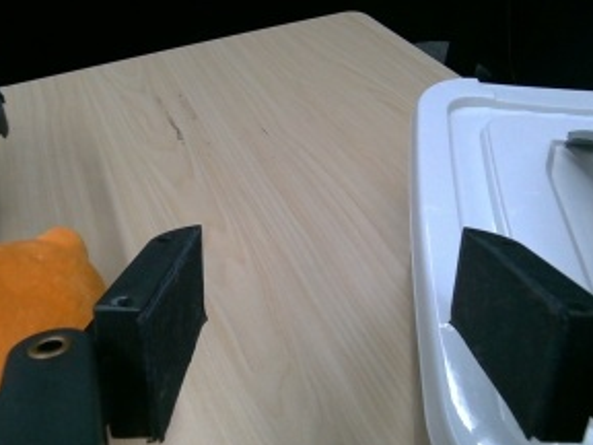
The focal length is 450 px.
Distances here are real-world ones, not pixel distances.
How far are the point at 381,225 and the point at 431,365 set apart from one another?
0.229 metres

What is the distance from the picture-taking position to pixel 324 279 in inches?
13.11

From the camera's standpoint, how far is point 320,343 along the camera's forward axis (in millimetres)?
296

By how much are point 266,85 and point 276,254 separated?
0.257 meters

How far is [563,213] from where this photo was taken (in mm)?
198

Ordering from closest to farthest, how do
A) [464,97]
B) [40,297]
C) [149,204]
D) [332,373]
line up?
[40,297] < [464,97] < [332,373] < [149,204]

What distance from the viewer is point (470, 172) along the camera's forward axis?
0.722 feet

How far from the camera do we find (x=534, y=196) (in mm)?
204

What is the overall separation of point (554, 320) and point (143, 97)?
0.511 meters

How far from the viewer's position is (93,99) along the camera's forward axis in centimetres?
50.3

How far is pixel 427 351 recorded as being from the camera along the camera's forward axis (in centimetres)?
15.4

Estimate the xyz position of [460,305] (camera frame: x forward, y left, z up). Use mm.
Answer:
(103, -37, -19)

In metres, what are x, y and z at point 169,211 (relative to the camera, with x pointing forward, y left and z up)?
(0.381, 0.109, 0.010)

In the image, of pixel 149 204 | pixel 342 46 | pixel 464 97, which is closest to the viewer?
pixel 464 97

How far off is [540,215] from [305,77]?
15.57 inches

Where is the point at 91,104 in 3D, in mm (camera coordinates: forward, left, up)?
(498, 232, 134)

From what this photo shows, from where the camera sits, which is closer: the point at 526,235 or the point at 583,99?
the point at 526,235

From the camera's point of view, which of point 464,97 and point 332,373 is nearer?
point 464,97

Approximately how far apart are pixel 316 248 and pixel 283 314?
65mm

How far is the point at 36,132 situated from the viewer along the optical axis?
45.9 centimetres

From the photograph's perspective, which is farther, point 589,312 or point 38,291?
point 38,291

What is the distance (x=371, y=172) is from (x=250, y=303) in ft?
0.587

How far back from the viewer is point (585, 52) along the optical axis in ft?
4.704
